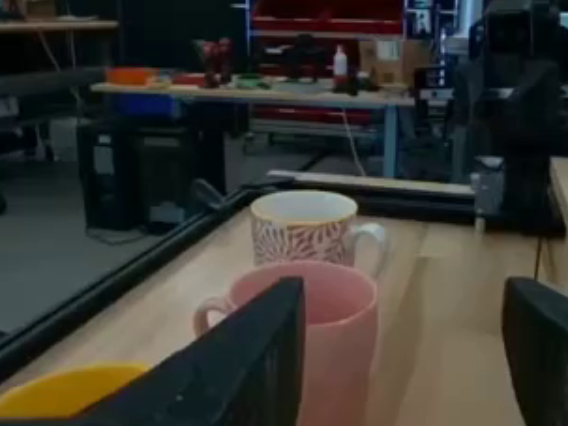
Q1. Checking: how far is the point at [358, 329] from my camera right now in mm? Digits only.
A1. 325

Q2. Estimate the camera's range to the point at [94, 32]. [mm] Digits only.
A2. 4081

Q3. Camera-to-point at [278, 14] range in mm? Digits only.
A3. 3903

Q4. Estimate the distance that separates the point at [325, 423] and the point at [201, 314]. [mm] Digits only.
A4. 106

